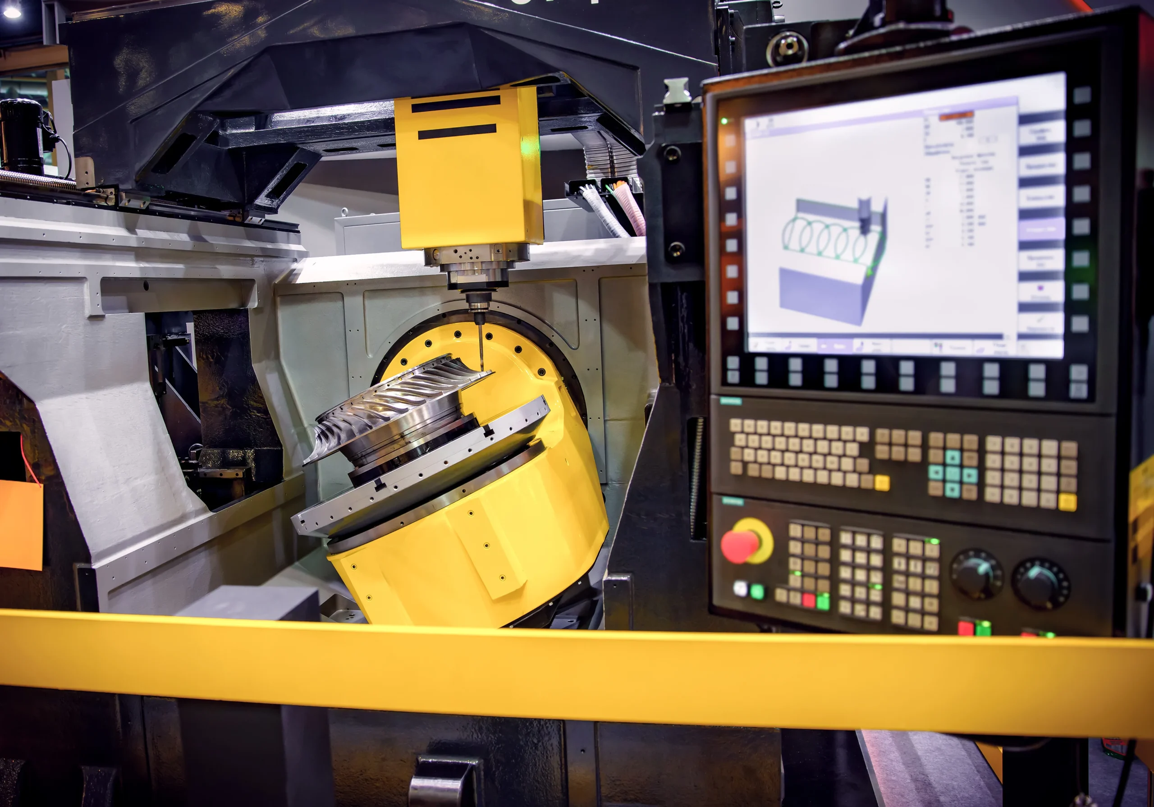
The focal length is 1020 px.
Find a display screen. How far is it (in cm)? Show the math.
Location: (909, 223)
Edge pixels: (721, 255), (1065, 198)
Apparent span = sqrt((1065 - 721)^2 + (255 - 198)^2) = 349 px
Actual span ≈ 43.5 cm
Depth = focal length * actual span / apparent span = 1020 * 43.5 / 349 = 127.1 cm
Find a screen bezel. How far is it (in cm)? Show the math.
Location: (915, 81)
Edge pixels: (707, 202), (1116, 219)
Apparent span = sqrt((1116 - 707)^2 + (219 - 202)^2) = 409 px
Actual span ≈ 49.4 cm
Depth = focal length * actual span / apparent span = 1020 * 49.4 / 409 = 123.2 cm
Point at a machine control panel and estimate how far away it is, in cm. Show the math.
Location: (921, 342)
Edge pixels: (912, 628), (930, 65)
Apparent span = sqrt((930 - 912)^2 + (628 - 65)^2) = 563 px
Actual span ≈ 70.5 cm
Depth = focal length * actual span / apparent span = 1020 * 70.5 / 563 = 127.7 cm
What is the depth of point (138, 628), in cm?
152.6
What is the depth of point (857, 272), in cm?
130.8
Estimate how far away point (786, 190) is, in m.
1.335
